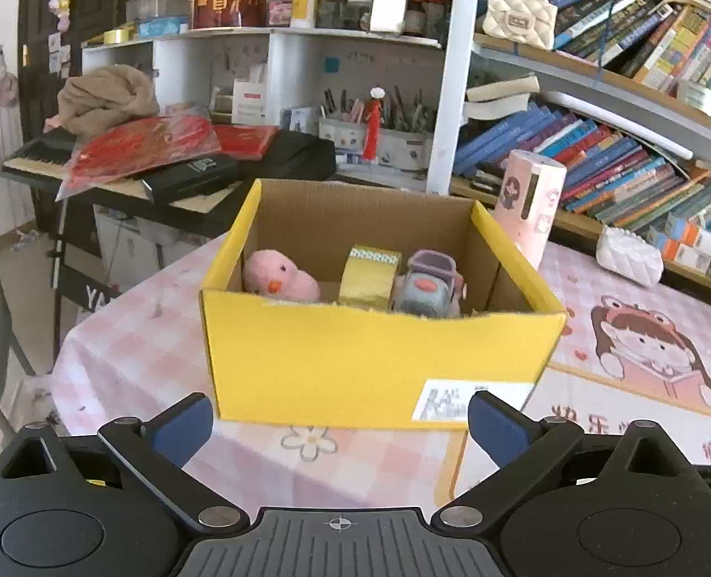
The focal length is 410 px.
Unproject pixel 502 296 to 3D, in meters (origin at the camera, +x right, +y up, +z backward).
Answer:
(0.130, -0.007, -0.349)

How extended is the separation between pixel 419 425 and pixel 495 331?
100 millimetres

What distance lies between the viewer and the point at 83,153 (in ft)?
2.42

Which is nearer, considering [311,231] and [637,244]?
[311,231]

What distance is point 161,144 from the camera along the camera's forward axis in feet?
2.48

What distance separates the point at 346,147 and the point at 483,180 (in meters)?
0.34

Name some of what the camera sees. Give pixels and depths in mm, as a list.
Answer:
- pink cylinder container (530, 203): 494 mm
- grey-purple plush toy (428, 285): 299 mm
- yellow cardboard box (368, 361): 263 mm
- bookshelf (617, 158): 647 mm
- pink plush chick (279, 276): 336 mm
- keyboard (36, 155): 824 mm

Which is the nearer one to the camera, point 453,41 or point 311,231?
point 311,231

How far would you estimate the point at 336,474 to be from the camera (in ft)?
0.87

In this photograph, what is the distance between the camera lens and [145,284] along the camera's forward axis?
1.404ft

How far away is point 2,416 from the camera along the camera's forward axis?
626 mm

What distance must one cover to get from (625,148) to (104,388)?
900 millimetres

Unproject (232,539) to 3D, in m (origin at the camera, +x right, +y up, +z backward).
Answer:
(-0.019, -0.038, -0.052)

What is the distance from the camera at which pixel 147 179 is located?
601mm

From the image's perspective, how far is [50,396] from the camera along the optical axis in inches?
36.93

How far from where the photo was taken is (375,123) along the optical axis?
72.6 cm

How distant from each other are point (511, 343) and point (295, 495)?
0.19m

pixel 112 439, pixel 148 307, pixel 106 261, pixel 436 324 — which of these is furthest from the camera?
pixel 106 261
